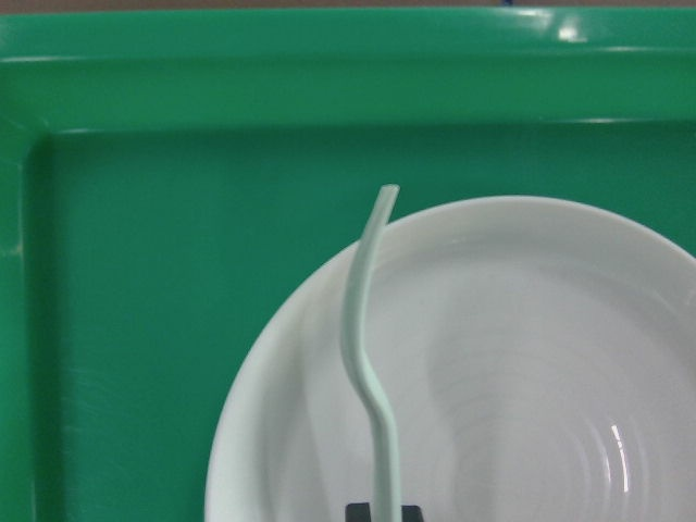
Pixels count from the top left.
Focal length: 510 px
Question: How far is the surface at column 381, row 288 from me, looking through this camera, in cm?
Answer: 17.0 cm

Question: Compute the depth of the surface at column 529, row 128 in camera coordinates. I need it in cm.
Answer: 17.7 cm

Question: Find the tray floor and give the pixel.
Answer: column 164, row 272

